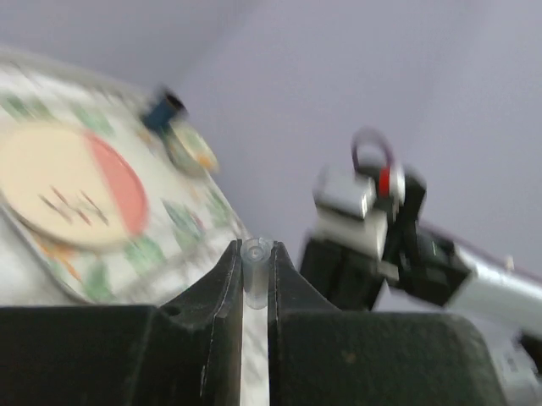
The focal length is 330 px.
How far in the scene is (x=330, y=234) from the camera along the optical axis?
275 mm

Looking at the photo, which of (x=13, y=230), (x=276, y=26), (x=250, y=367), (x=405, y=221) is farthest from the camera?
(x=276, y=26)

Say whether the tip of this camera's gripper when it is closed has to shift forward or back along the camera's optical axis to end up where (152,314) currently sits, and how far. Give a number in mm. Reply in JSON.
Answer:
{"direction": "back", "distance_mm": 108}

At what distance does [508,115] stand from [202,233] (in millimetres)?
648

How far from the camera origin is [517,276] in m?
0.373

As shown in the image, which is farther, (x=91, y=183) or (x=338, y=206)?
(x=91, y=183)

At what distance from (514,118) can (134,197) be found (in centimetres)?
72.8

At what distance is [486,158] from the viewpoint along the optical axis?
67.7cm

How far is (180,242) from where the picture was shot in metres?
0.559

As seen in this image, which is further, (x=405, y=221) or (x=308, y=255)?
(x=405, y=221)

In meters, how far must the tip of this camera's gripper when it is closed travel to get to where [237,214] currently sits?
0.716

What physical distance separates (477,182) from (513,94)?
183 mm

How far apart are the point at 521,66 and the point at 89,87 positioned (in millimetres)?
841

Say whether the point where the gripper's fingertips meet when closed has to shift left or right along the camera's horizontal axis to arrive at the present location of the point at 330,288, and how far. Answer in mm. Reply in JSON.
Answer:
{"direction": "right", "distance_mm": 55}

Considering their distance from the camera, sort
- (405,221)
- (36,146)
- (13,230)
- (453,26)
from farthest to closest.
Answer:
(453,26), (36,146), (13,230), (405,221)

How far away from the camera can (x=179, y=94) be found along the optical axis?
0.882m

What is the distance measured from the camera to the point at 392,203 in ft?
0.847

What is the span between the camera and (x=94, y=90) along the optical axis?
0.643m

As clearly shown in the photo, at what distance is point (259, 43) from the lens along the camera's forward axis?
79.6 centimetres

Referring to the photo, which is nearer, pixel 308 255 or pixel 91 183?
pixel 308 255

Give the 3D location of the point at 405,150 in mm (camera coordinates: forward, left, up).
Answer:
(722, -289, 123)

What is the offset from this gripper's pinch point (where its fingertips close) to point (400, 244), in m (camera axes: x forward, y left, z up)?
(0.191, -0.138, -0.020)

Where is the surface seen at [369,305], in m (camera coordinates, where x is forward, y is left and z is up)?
(0.289, -0.084, -0.086)

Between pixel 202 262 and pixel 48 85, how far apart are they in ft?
1.278

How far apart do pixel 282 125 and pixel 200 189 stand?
0.254m

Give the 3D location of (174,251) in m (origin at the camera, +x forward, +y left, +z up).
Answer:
(0.530, 0.159, -0.071)

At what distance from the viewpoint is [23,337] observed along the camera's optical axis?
3.3 cm
